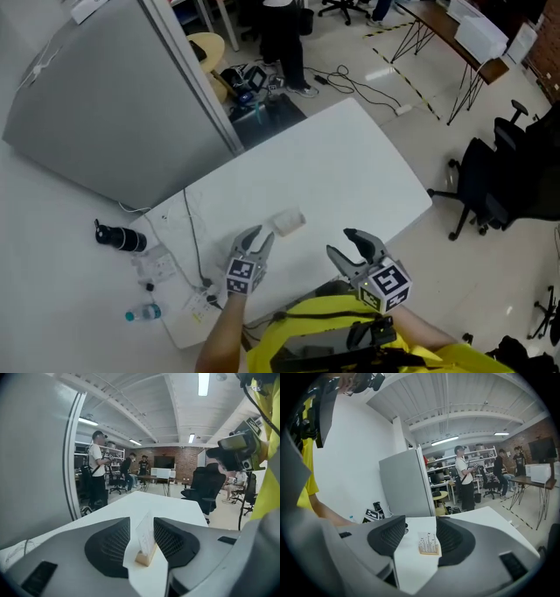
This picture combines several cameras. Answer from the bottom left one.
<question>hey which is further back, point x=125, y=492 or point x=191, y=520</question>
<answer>Point x=125, y=492.</answer>
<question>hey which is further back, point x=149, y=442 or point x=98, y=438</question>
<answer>Point x=149, y=442.</answer>
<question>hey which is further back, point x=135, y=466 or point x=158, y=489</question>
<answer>Point x=135, y=466.</answer>
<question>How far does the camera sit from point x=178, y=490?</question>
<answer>3.50 m.</answer>
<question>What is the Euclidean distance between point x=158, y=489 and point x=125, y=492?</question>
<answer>1.55 m.</answer>
